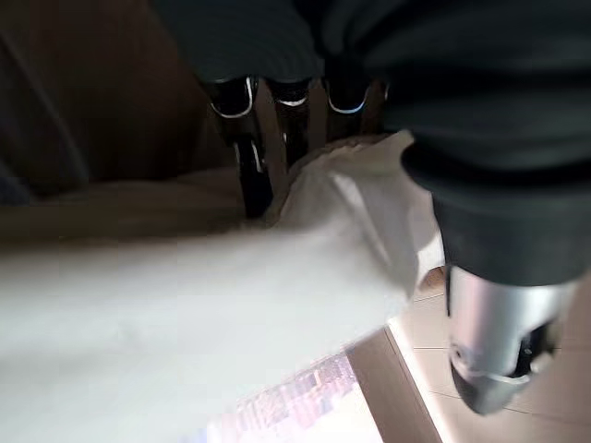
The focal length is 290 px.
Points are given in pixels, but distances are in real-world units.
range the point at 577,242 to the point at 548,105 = 7 cm
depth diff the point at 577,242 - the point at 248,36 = 3 cm
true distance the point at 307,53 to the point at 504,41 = 7 cm
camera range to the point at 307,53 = 10 cm
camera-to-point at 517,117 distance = 10 cm
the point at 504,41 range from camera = 10 cm
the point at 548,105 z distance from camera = 10 cm
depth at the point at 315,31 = 10 cm
